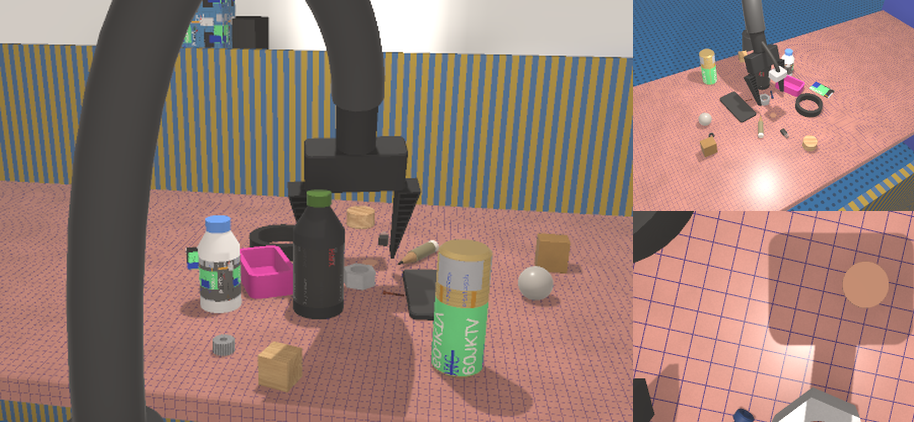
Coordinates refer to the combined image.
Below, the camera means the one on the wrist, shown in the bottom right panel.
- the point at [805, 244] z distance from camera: 153 millimeters
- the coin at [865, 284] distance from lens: 146 millimeters
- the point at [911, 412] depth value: 144 millimeters
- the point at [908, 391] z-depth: 145 millimeters
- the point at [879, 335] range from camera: 147 millimeters
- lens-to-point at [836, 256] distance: 151 millimeters
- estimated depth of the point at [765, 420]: 155 millimeters
